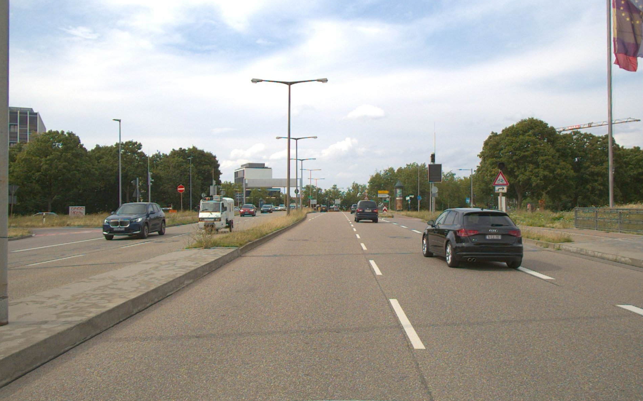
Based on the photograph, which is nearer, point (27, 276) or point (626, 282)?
point (626, 282)

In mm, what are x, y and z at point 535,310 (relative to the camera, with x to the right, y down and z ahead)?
(3097, 1527, 7927)

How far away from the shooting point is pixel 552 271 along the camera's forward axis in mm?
12831

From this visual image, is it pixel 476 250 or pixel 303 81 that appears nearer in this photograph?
pixel 476 250

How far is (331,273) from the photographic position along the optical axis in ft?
38.5

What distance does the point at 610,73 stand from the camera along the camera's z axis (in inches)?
1681

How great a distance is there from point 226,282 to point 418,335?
195 inches

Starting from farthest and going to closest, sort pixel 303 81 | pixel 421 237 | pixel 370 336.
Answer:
pixel 303 81 > pixel 421 237 > pixel 370 336

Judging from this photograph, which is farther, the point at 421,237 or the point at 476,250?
the point at 421,237

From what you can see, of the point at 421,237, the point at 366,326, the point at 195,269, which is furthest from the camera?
the point at 421,237

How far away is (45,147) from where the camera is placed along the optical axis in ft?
258

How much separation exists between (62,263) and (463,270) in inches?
396

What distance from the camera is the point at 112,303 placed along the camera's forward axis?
7001mm

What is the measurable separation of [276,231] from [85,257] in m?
9.76

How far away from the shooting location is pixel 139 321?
6.94m

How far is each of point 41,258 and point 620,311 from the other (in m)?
15.2

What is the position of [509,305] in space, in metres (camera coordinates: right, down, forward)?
(2.88, 1.53, 8.37)

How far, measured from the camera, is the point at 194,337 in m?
6.16

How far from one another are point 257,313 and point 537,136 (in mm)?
69732

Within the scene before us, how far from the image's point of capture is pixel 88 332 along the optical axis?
19.4 feet

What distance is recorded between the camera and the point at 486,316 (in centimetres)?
750

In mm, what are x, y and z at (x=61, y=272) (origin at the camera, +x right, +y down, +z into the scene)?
(-5704, 1512, 12070)

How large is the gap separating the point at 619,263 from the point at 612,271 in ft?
6.56
